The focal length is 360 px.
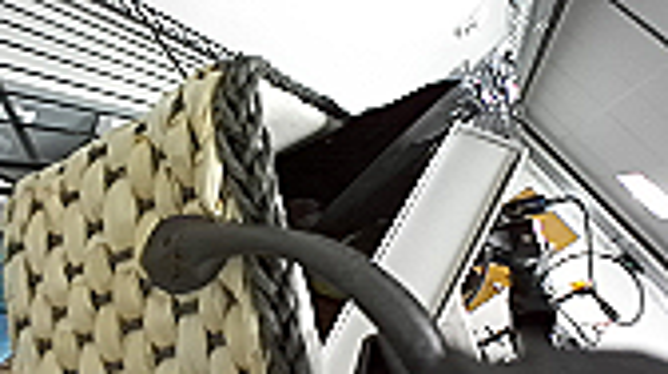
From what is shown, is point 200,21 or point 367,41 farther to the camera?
point 367,41

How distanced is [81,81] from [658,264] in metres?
4.408

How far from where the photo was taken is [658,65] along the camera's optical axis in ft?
5.547

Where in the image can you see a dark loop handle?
[300,252]

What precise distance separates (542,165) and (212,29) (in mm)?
3869

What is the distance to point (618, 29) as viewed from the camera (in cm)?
173.0

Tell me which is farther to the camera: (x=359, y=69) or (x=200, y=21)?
(x=359, y=69)

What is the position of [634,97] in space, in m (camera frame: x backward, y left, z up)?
(-1.986, -1.712, 0.559)

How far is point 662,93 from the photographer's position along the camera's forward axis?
1.799 meters

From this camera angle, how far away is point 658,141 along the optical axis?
6.876 ft

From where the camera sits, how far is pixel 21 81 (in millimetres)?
533

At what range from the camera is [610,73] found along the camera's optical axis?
2.003 m

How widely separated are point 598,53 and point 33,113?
2.505 meters

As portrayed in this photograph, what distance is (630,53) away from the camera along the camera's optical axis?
177.7 centimetres

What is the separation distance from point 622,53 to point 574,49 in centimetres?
32.4

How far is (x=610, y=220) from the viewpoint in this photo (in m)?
3.418

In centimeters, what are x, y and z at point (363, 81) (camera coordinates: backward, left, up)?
(-123.8, -12.0, 40.1)

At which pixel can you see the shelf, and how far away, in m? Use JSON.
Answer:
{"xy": [101, 61], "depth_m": 0.620}

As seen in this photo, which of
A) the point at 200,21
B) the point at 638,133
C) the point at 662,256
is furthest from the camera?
the point at 662,256
